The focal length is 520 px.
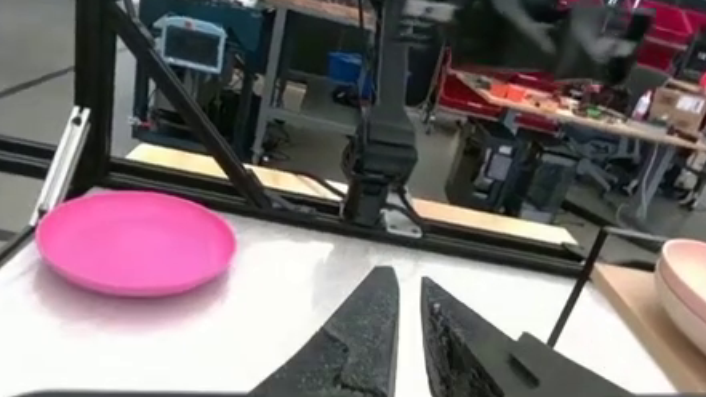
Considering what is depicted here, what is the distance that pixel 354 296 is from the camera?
0.090 m

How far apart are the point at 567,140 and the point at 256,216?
2.856 metres

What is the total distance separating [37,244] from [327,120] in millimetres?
2360

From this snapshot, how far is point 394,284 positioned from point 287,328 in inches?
16.23

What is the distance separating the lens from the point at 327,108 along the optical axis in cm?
299.1

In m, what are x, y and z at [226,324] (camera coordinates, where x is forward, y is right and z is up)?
(0.474, -0.116, -0.115)

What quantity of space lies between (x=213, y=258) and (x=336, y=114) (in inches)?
96.33

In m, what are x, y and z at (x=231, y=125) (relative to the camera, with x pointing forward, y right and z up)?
(2.855, -0.669, 0.401)

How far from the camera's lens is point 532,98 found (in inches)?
118.69

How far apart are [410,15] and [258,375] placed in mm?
305

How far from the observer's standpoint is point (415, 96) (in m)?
3.954

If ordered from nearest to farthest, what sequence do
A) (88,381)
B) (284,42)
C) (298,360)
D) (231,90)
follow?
1. (298,360)
2. (88,381)
3. (284,42)
4. (231,90)

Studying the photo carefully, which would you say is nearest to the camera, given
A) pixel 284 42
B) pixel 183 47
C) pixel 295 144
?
pixel 183 47

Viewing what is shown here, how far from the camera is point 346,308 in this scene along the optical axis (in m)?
0.085

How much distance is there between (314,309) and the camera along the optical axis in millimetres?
524

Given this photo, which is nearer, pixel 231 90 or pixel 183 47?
pixel 183 47

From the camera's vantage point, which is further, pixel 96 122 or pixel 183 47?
pixel 183 47

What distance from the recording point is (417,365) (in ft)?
1.597

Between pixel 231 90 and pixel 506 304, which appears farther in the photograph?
pixel 231 90

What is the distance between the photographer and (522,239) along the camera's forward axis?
773 millimetres

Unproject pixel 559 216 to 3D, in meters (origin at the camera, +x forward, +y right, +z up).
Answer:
(3.219, 1.280, -0.114)

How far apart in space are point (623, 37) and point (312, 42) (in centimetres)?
326.7

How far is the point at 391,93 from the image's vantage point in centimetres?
65.1
